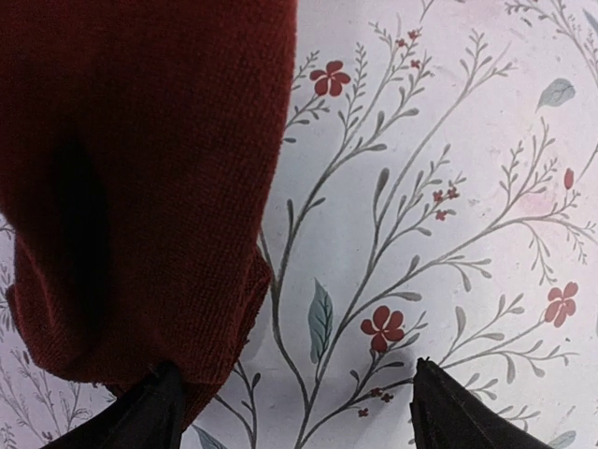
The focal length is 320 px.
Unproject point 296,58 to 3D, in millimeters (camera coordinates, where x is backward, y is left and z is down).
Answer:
(-107, 0, -59)

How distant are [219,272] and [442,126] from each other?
0.09 metres

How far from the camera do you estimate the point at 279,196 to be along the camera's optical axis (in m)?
0.11

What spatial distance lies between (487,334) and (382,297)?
4.3 cm

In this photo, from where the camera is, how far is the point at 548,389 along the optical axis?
0.09 metres

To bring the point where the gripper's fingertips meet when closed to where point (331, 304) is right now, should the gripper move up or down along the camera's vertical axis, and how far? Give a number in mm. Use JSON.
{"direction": "up", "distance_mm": 24}

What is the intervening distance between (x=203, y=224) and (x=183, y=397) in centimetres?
6.8

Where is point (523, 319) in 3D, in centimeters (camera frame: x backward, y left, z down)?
(-9.3, -8.4, 3.6)

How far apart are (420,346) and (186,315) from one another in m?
0.08

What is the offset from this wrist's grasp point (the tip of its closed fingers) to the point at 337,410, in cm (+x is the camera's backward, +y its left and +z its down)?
(-0.8, -1.5, 1.7)

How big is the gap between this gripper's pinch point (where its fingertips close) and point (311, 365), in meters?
0.01

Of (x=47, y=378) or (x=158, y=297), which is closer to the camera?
(x=158, y=297)

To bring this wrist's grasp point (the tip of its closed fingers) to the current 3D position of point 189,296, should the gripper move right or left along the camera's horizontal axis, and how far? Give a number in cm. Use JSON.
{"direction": "left", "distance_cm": 3.0}

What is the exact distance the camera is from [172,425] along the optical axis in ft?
0.27

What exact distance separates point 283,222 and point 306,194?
0.040ft

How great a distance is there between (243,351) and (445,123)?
107 mm

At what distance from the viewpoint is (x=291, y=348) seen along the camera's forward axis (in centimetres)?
10.4

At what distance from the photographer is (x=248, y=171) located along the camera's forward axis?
0.07 meters

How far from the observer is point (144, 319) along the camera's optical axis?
0.297 ft

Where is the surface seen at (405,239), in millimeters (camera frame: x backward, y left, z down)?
(-100, -36, 7)

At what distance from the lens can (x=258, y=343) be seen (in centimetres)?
10.6

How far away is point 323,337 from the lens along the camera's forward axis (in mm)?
103

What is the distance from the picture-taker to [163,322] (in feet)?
0.29

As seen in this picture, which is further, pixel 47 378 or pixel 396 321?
pixel 47 378
